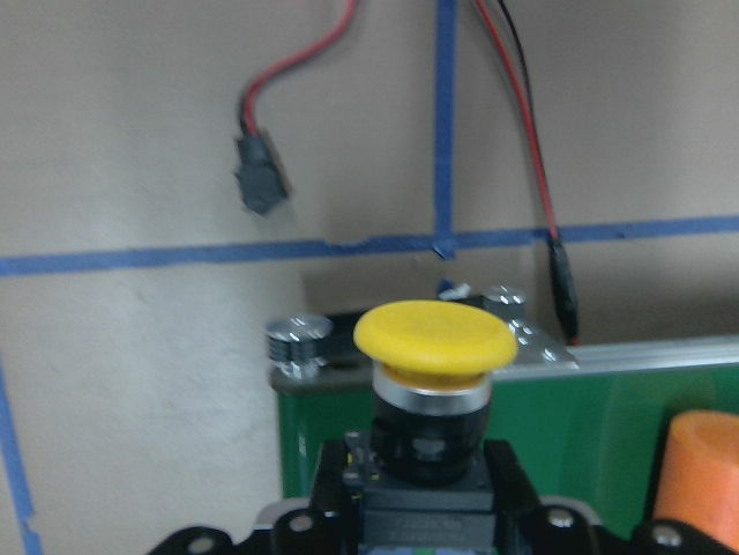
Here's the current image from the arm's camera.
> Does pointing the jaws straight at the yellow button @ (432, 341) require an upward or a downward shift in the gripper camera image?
Up from the camera's view.
